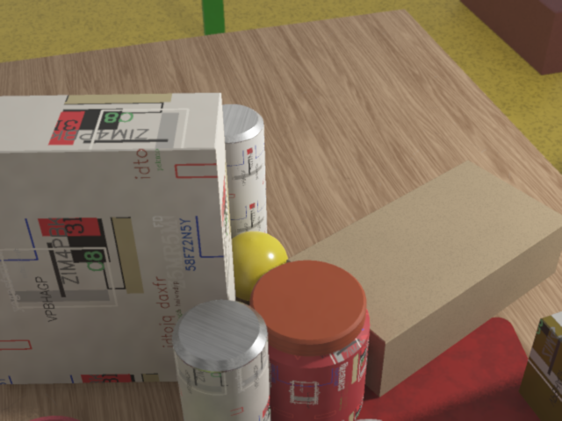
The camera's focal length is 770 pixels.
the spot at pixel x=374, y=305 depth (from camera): 54 centimetres
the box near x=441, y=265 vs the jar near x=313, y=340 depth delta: 11 centimetres
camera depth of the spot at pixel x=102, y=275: 50 centimetres
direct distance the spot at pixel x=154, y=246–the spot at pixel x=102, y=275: 4 centimetres
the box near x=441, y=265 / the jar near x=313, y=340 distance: 15 centimetres
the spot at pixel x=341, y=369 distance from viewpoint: 48 centimetres
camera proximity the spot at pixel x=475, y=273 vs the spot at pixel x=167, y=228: the spot at pixel x=167, y=228
